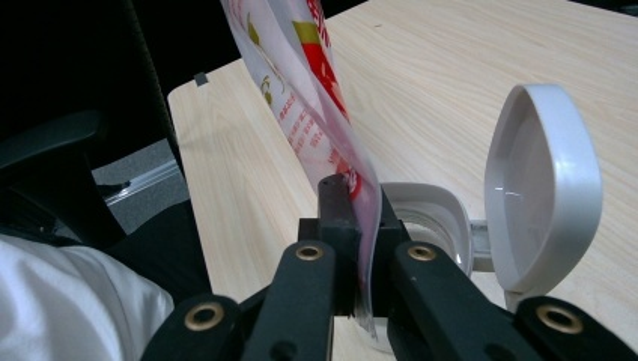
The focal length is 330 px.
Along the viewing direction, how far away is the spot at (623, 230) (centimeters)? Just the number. 24.8
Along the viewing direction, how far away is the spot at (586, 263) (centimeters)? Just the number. 24.0
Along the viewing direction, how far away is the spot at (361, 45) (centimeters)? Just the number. 53.0
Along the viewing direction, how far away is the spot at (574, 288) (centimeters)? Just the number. 23.1
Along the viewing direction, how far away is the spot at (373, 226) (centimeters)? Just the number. 8.0
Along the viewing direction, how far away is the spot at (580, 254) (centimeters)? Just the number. 10.0
